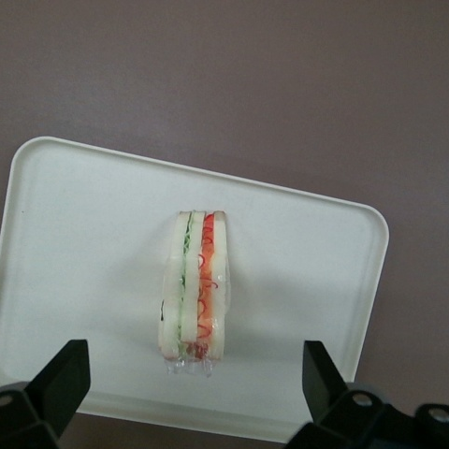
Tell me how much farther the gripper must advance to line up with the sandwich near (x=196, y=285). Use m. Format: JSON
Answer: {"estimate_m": 0.138}
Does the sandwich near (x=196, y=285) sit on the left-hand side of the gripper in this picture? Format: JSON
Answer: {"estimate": true}
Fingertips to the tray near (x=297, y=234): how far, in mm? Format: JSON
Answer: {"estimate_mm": 234}
